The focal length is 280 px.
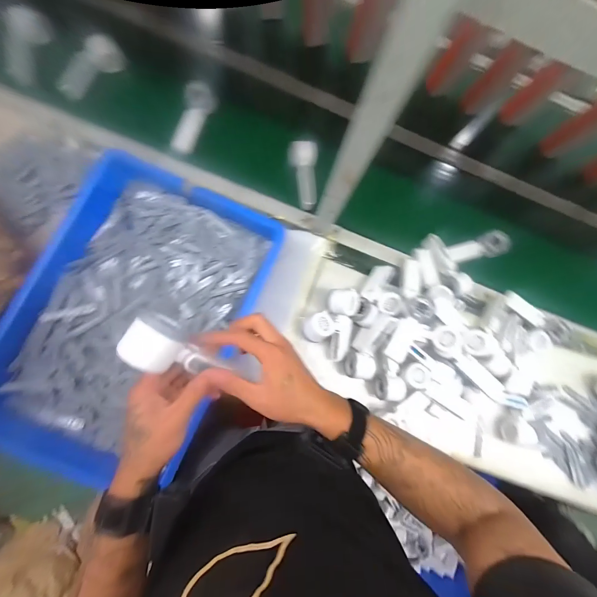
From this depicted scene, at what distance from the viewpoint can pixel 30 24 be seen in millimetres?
648

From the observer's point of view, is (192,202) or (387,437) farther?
(192,202)

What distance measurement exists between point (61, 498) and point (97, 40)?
1.506 meters

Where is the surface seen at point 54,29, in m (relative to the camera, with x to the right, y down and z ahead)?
(-0.603, -0.666, 0.700)

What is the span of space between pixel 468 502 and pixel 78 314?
699 millimetres

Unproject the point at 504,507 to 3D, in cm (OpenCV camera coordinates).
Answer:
(21.9, 22.2, 30.0)

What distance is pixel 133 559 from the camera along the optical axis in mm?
291

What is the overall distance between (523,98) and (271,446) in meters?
1.059

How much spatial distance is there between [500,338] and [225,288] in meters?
0.668

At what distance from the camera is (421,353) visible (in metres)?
0.629

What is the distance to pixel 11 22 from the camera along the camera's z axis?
2.046 feet

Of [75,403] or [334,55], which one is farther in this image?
[334,55]

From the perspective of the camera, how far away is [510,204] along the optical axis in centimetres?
94.6

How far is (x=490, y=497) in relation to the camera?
30.6 centimetres

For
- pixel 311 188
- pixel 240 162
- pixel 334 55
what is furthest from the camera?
pixel 240 162

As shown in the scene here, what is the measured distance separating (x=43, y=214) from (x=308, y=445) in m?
0.731

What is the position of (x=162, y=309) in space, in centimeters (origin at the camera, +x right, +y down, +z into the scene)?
(-28.2, 2.4, 58.8)

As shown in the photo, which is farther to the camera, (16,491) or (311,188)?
(16,491)

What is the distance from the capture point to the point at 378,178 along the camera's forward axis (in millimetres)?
823

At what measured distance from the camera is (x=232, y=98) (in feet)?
2.711

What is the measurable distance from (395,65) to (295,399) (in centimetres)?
35.8

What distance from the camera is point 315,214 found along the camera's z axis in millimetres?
701

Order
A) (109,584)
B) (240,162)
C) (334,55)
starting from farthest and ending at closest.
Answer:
1. (240,162)
2. (334,55)
3. (109,584)
